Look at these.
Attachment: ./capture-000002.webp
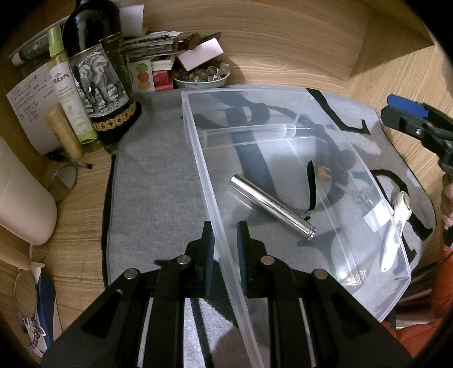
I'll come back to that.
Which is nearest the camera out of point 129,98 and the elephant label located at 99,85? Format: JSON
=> {"value": "elephant label located at 99,85"}
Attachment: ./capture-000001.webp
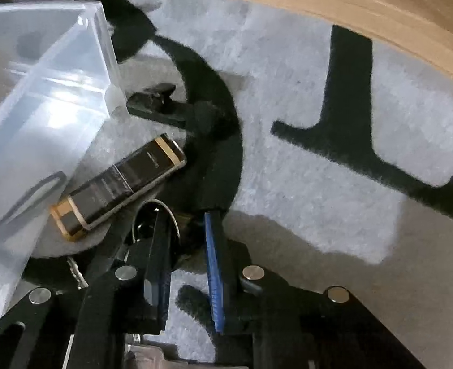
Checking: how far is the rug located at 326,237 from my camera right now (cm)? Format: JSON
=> {"value_cm": 14.7}
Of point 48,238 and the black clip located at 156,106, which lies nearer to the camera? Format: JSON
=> {"value": "point 48,238"}
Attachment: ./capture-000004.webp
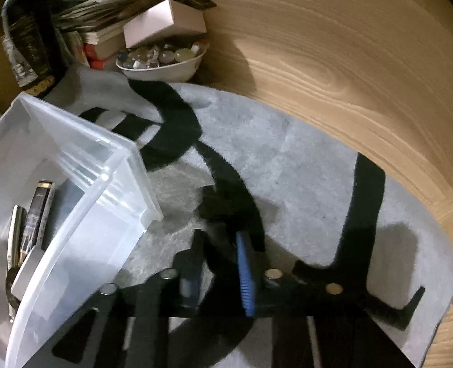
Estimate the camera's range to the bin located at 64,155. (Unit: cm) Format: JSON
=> {"value_cm": 13.1}
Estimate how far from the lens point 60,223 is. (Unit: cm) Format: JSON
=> {"value_cm": 11.5}
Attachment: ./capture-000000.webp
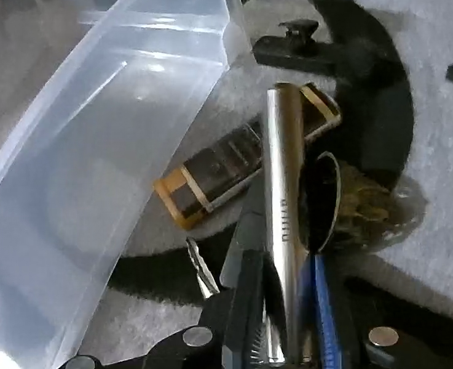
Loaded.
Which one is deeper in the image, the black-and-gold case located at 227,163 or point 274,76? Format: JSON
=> {"value": "point 274,76"}
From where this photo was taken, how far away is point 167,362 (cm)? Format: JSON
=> {"value_cm": 7.3}
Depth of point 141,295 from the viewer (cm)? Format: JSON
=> {"value_cm": 14.1}
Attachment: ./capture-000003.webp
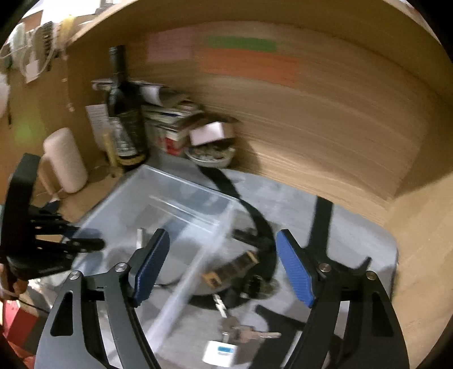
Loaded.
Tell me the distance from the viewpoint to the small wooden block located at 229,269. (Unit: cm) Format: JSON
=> {"value_cm": 22.3}
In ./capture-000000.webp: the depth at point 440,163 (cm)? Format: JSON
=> {"value_cm": 13.3}
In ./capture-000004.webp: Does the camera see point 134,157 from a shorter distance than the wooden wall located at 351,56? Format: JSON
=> {"value": true}
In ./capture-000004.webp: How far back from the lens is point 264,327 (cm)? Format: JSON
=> {"value_cm": 10.2}
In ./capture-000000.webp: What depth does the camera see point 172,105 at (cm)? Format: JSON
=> {"value_cm": 15.4}
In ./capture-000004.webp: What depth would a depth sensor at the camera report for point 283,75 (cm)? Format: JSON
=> {"value_cm": 20.9}
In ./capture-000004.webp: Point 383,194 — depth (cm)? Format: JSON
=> {"value_cm": 15.7}
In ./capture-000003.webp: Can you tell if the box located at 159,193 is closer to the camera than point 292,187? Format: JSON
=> {"value": true}
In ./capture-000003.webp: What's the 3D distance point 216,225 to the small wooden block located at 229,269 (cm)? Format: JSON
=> {"value_cm": 7.6}
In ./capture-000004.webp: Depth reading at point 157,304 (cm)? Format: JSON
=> {"value_cm": 5.8}
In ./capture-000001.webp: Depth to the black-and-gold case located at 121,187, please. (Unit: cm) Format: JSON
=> {"value_cm": 13.9}
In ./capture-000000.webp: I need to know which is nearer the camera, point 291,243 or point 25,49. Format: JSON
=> {"value": "point 291,243"}
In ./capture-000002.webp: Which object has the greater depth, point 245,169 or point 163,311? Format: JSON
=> {"value": "point 245,169"}
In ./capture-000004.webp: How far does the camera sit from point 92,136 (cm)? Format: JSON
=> {"value_cm": 6.8}
